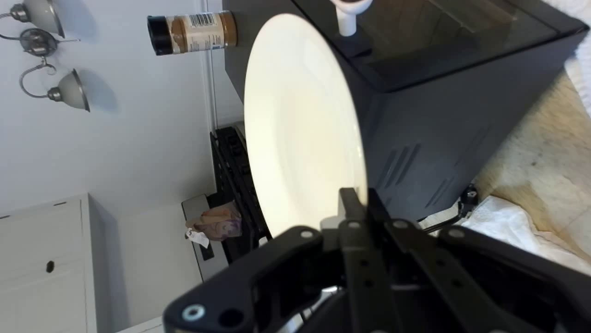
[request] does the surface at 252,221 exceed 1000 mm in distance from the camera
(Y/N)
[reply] Y
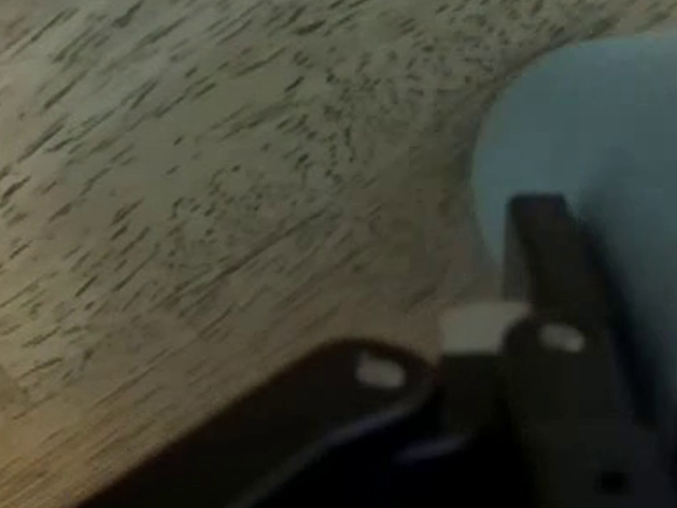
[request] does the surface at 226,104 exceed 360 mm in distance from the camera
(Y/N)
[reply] N
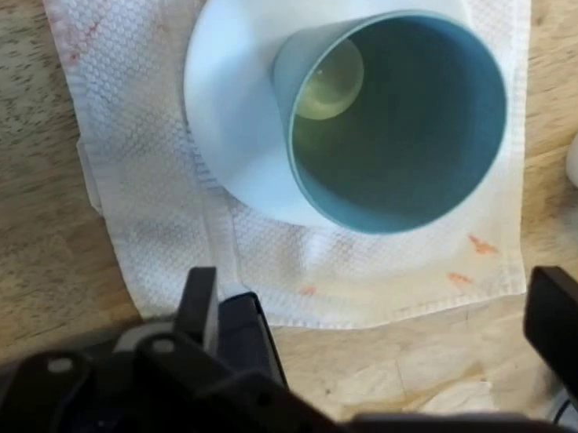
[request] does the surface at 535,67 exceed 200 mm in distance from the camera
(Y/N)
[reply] Y
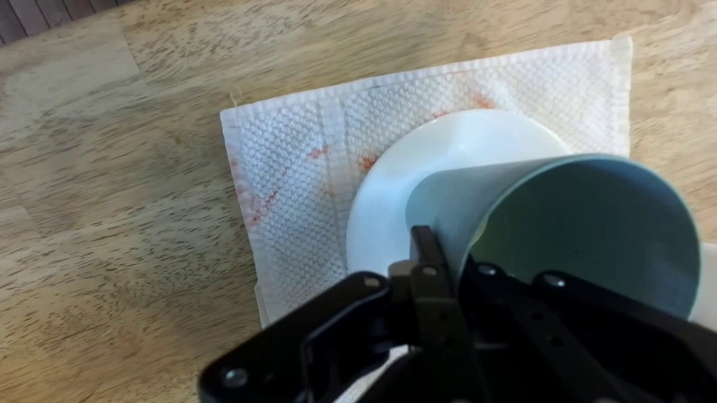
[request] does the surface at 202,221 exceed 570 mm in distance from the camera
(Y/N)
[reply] N
